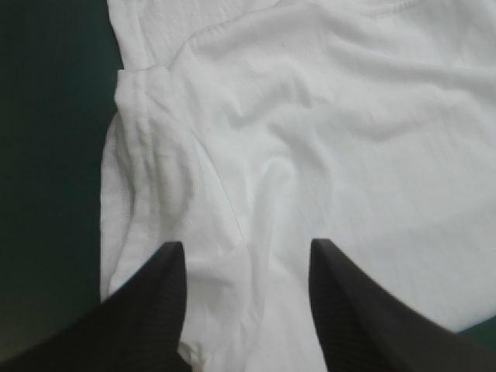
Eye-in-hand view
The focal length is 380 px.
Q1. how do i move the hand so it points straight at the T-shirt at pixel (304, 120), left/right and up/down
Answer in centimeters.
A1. 4.3 cm to the right; 0.4 cm up

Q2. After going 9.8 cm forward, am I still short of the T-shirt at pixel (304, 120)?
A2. yes

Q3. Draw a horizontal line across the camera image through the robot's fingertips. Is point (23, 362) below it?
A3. yes

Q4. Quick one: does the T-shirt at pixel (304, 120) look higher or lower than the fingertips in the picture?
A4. higher

